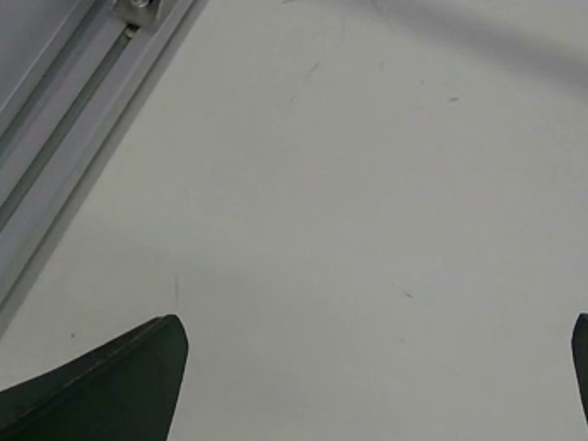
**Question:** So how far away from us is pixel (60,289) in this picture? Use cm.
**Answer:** Pixel (60,289) sits about 42.6 cm away.

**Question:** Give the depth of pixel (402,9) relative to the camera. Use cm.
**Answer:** Maybe 58.5 cm.

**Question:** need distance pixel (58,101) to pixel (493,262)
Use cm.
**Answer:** Looks like 30.9 cm.

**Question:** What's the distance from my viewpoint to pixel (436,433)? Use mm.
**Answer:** About 399 mm from the camera.

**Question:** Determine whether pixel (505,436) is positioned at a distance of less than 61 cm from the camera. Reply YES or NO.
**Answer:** YES

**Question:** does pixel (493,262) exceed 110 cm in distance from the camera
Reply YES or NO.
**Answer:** NO

